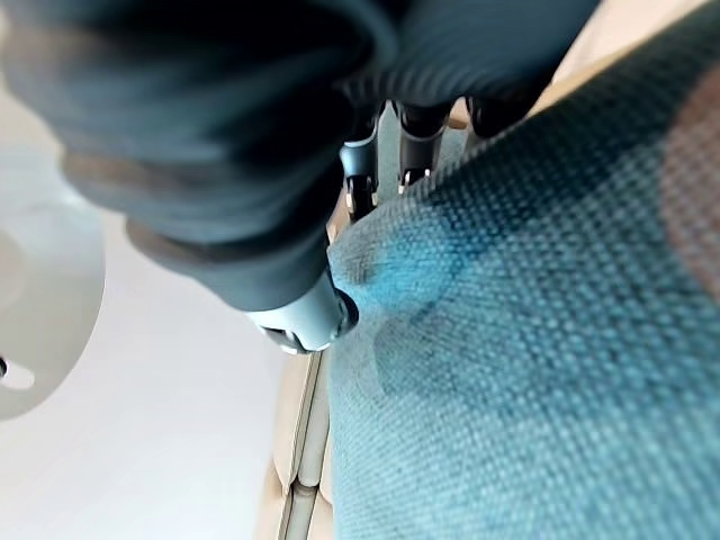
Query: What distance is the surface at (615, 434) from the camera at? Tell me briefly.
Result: Close to 6.4 cm.
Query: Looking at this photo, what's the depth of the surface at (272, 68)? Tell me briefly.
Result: Maybe 4.9 cm.
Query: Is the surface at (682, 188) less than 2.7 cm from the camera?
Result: no
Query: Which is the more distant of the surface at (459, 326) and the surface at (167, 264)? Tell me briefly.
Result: The surface at (459, 326), by depth.
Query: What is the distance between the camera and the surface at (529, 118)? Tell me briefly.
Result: Roughly 8.4 cm.
